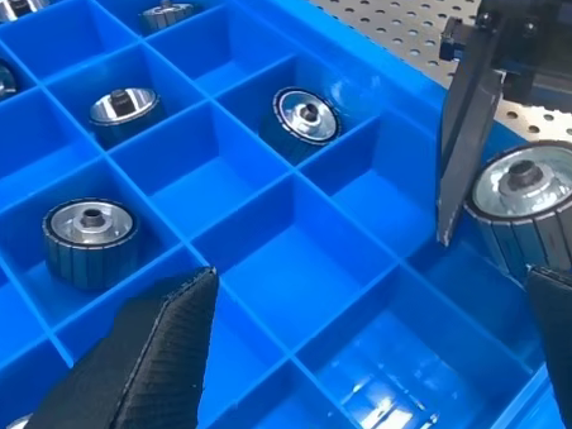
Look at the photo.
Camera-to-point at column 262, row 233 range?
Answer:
Roughly 20.8 cm.
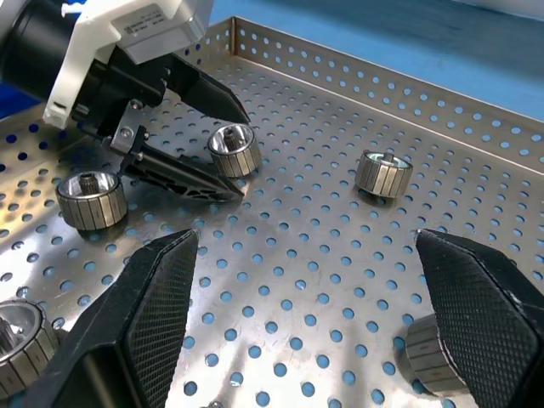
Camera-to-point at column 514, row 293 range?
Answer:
Roughly 6.4 cm.
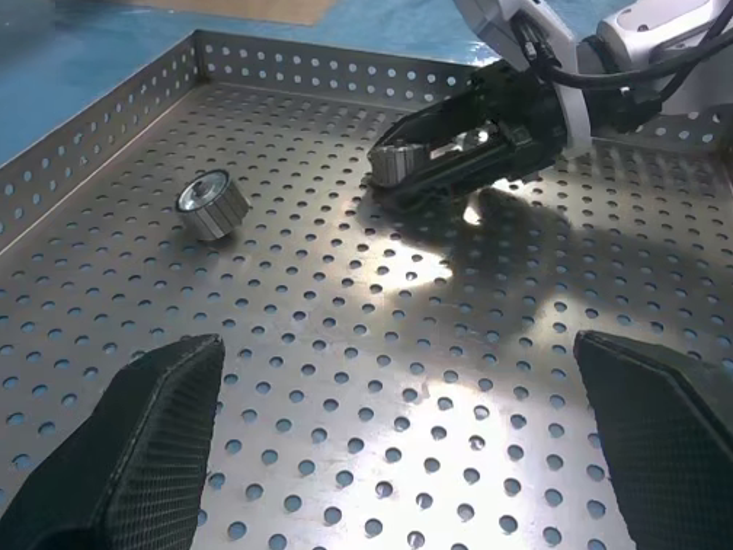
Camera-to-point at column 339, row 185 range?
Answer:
Roughly 35.8 cm.
